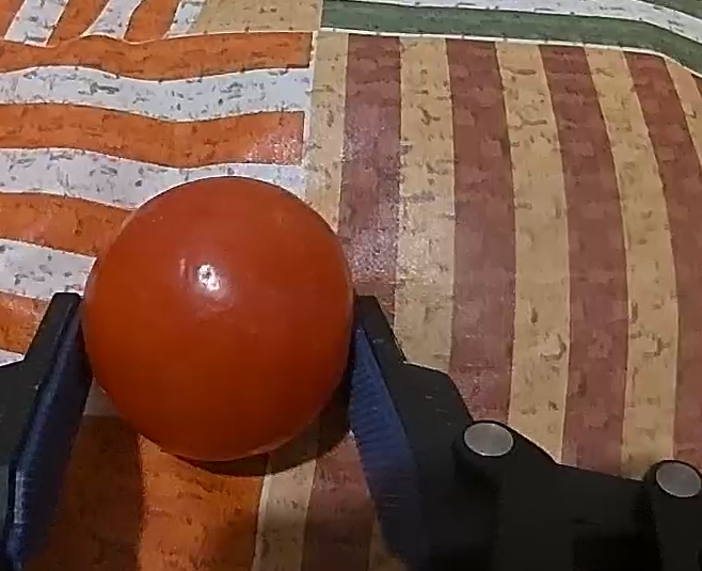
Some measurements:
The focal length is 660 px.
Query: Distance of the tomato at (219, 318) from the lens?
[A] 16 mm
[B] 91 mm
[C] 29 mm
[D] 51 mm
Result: [B] 91 mm
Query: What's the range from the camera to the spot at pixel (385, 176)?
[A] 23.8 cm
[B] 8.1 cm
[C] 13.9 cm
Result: [C] 13.9 cm
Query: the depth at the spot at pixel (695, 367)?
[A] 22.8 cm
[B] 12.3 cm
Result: [B] 12.3 cm
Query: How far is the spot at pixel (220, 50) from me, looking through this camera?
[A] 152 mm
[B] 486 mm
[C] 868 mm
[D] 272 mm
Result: [A] 152 mm
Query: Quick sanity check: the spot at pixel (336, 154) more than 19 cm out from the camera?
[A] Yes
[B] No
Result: [B] No
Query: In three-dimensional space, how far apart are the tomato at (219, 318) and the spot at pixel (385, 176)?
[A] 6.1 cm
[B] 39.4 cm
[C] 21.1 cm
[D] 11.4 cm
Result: [A] 6.1 cm
